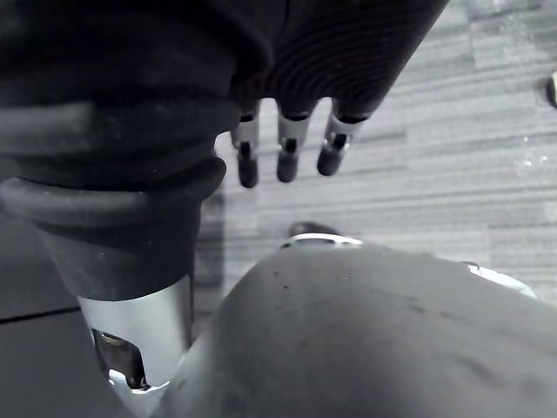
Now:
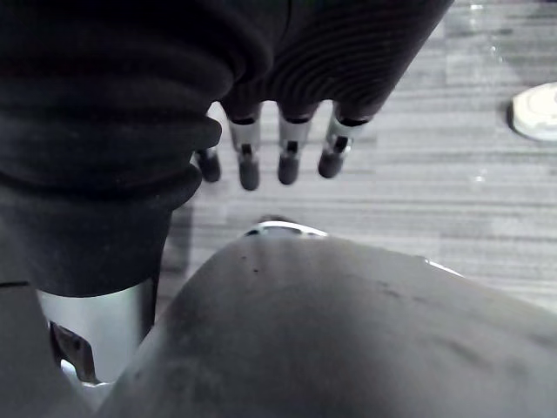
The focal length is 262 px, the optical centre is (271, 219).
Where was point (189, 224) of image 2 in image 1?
[221, 238]
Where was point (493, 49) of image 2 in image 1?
[523, 26]
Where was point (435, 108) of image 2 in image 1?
[467, 94]
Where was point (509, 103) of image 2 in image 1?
[548, 80]
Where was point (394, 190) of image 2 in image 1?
[432, 183]
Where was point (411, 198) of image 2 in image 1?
[451, 191]
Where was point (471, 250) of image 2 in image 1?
[525, 240]
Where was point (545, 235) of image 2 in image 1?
out of view
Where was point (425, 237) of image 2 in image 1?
[471, 230]
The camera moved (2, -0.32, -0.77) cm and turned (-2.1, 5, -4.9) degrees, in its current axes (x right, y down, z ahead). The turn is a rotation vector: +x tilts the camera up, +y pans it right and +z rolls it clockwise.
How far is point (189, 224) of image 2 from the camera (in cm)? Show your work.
In image 1: (221, 238)
Lens distortion: small
Corrected for the turn = (221, 238) rotated by (2.1, -5, 4.9) degrees = (196, 223)
Parallax in x = 196 - 189 = 7 px, too small to triangulate
Depth by eye ≈ 63.6 cm
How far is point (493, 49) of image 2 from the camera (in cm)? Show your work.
In image 1: (523, 26)
Lens distortion: too large to triangulate
Depth by eye ≈ 55.3 cm
